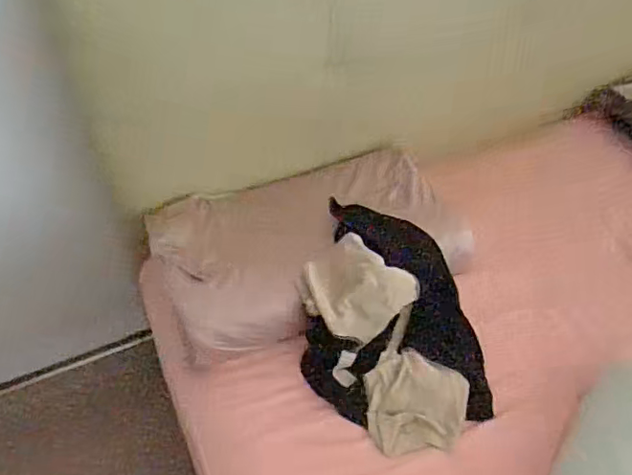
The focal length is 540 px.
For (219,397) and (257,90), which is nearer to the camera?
(219,397)

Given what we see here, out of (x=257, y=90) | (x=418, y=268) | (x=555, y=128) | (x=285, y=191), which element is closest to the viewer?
(x=418, y=268)

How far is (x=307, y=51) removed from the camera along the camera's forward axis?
4.457ft

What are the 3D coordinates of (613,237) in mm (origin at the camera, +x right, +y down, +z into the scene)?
(686, -1, 1251)

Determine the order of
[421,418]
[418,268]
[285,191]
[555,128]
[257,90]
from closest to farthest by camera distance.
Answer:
1. [421,418]
2. [418,268]
3. [285,191]
4. [257,90]
5. [555,128]

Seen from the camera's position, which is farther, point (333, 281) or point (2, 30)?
point (2, 30)

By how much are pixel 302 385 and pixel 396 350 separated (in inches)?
6.84

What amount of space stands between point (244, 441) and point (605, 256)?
89.3 centimetres

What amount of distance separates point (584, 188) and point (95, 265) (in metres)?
1.19

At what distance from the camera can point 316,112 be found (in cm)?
141.8

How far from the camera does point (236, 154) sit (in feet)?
4.40

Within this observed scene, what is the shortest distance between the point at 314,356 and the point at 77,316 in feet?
1.87

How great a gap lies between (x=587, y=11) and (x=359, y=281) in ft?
4.96

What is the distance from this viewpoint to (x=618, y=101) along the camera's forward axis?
54.26 inches

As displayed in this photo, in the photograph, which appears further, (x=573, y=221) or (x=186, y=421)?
(x=573, y=221)

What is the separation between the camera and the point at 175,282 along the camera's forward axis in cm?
92.1

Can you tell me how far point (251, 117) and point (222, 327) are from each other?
0.61 metres

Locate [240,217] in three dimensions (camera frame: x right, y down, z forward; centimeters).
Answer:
(-14.5, -3.8, 104.9)

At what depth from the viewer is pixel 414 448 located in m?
0.86

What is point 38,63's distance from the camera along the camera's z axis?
1.07 meters

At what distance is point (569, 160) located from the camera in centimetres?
142.3

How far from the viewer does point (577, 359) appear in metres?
1.00

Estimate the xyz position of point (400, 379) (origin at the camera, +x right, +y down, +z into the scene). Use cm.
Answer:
(13.9, 23.3, 89.1)
